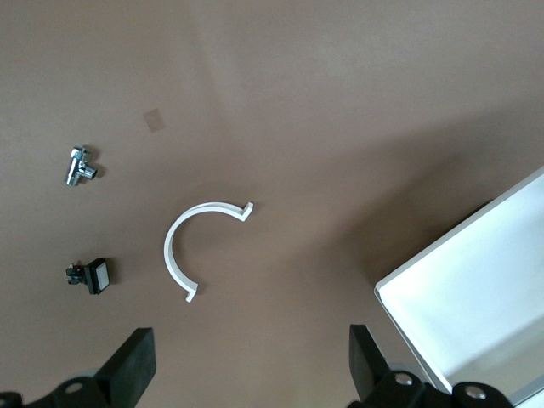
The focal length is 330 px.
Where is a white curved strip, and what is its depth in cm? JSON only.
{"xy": [169, 246], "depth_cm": 52.6}
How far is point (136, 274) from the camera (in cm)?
55.0
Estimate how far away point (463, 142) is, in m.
0.524
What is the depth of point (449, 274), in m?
0.504
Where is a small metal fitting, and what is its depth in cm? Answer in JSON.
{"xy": [81, 166], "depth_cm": 48.2}
